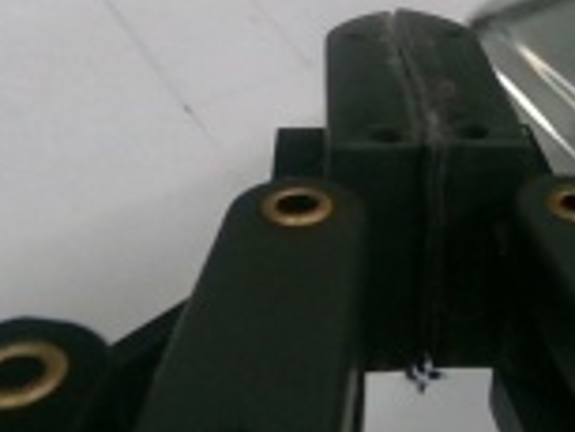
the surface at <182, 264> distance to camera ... 5.9 in
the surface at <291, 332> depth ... 2.5 in
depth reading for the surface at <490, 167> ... 3.3 in
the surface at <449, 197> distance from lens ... 3.3 in
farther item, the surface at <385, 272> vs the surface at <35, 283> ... the surface at <35, 283>
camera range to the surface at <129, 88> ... 6.7 in
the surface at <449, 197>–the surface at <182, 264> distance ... 2.9 in
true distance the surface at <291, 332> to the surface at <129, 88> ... 4.6 in
